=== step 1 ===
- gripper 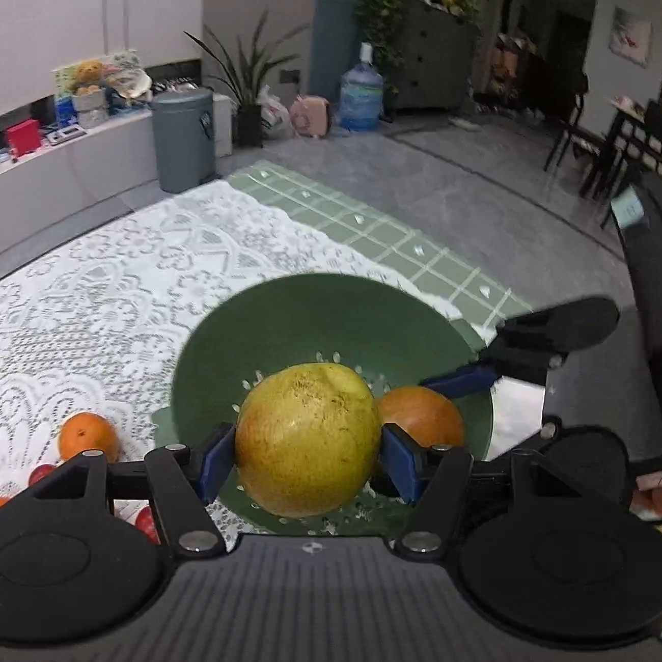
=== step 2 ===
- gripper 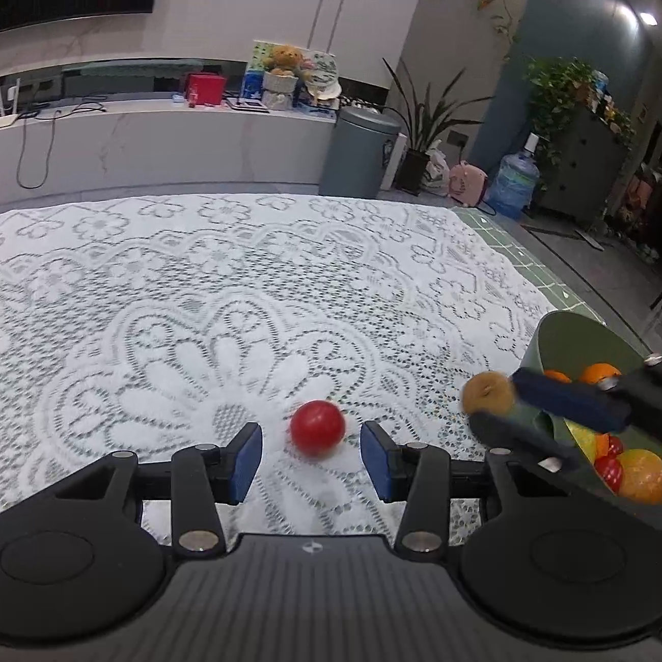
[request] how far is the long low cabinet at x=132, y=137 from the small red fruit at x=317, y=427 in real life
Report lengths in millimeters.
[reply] 1373
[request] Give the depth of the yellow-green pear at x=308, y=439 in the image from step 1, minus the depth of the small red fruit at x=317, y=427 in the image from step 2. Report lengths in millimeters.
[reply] -80
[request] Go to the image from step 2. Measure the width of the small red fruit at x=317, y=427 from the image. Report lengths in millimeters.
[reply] 33
